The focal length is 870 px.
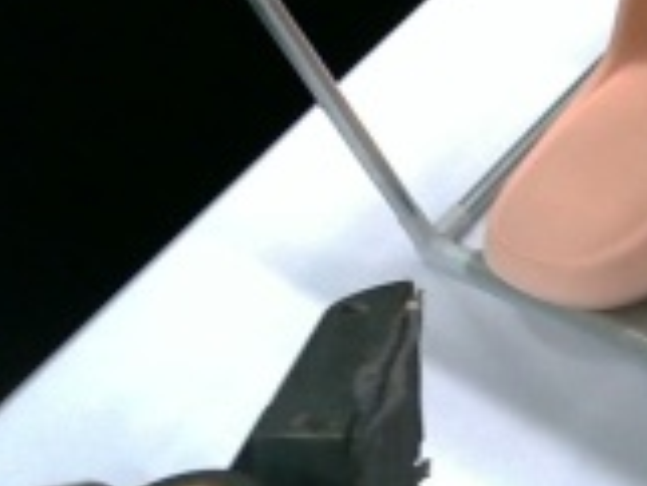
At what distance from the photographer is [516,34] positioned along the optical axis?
1.567 feet

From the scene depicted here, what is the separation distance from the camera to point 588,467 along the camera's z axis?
10.83 inches

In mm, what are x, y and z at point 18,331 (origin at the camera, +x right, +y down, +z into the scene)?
(-329, 101, 1063)

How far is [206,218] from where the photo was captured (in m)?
0.520

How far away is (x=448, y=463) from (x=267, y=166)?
0.846ft

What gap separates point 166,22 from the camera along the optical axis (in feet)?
3.366

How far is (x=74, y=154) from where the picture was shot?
1.031 m

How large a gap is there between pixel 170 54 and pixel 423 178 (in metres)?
0.661

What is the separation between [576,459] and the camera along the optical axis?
0.919ft

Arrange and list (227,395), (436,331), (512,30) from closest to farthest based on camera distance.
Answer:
(436,331) < (227,395) < (512,30)

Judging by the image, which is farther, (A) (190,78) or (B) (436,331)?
(A) (190,78)

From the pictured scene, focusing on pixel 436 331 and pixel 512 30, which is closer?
pixel 436 331

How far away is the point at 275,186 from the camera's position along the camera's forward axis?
19.90 inches

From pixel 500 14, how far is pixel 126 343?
0.273 metres

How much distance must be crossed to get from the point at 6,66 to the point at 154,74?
14.3 cm

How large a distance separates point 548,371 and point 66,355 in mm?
287

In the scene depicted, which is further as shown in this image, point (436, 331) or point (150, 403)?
point (150, 403)

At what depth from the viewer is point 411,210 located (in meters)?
0.371

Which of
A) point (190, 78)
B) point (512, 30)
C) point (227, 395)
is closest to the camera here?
point (227, 395)

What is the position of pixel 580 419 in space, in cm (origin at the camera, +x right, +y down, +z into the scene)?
(8.9, 6.1, 29.0)

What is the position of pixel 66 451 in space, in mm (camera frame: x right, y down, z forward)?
(-118, 100, 443)

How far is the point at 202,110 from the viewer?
3.512 feet

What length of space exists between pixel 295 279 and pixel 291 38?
14.3cm
